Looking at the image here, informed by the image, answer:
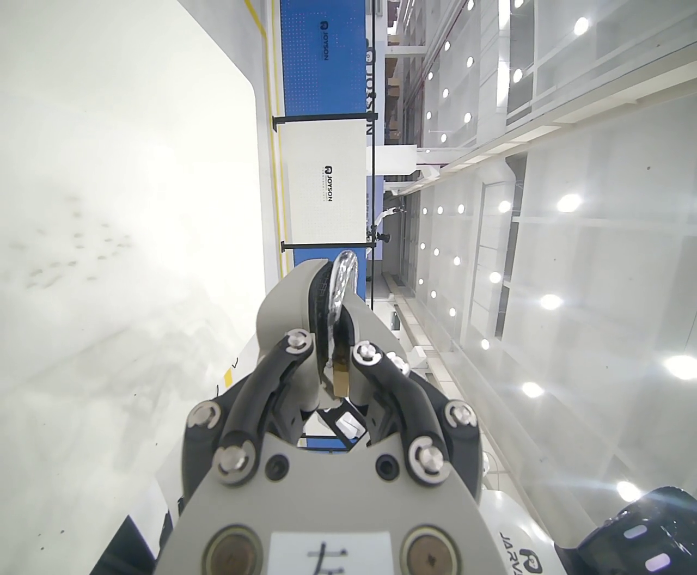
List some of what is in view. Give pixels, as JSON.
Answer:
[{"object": "polished steel shackle", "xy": [341, 273]}]

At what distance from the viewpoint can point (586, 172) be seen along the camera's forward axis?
3.48m

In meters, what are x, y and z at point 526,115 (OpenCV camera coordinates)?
(3.082, -2.810, 4.030)

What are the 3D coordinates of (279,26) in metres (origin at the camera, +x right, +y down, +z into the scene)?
(-0.641, -2.807, 2.631)

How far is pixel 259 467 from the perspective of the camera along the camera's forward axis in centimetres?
6.0

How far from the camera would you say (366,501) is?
5.4 cm

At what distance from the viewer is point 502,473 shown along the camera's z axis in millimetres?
4635

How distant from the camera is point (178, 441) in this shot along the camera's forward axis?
36.9 centimetres

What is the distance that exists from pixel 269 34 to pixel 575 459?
7.08 meters

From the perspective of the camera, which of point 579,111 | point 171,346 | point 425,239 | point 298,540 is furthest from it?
point 425,239

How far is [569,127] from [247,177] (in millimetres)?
5247

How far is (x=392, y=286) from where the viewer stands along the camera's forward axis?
25.671 feet

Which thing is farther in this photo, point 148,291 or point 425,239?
point 425,239

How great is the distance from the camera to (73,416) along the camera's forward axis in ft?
0.69

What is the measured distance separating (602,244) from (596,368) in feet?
5.81

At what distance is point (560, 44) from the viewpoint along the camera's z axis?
3250mm

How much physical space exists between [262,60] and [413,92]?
20.028 feet

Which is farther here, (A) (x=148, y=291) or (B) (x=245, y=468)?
(A) (x=148, y=291)
